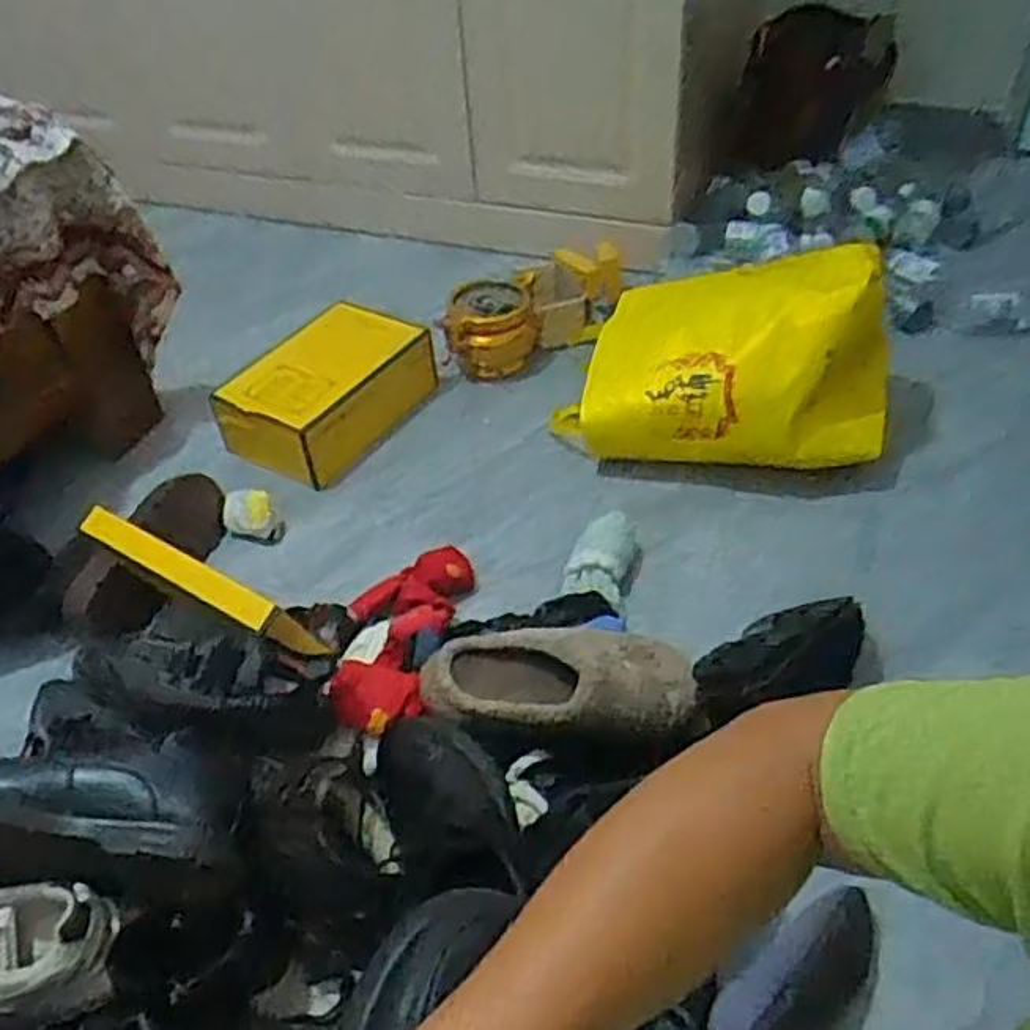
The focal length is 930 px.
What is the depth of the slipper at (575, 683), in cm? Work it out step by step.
Opposite edges: (423, 666), (696, 693)
Real size parallel to the image plane ≈ 26.5 cm
Size in pixels = sqrt((696 - 423)^2 + (693 - 666)^2) = 274 px
Depth = focal length * real size / size in pixels = 930 * 26.5 / 274 = 89.9 cm
